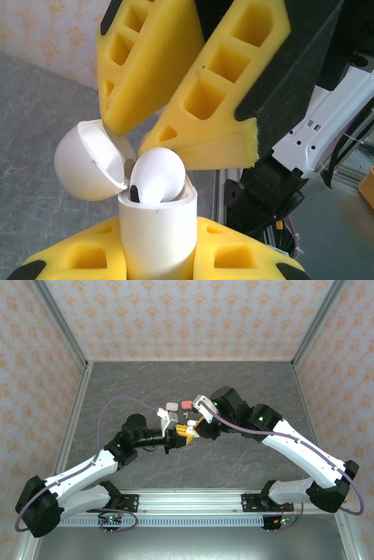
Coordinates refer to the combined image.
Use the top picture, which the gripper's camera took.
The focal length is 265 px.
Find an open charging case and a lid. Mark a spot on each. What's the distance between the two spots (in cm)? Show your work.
Open charging case: at (158, 235), depth ≈ 6.2 cm
Lid: at (89, 165), depth ≈ 6.1 cm
Gap in the image plane ≈ 2.3 cm
Depth gap = 6.2 - 6.1 = 0.1 cm
Straight-line distance = √(gap in the image plane² + depth gap²) = √(2.3² + 0.1²) = 2.3 cm
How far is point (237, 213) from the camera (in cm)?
44.1
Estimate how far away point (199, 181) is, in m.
0.53
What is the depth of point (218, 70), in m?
0.08
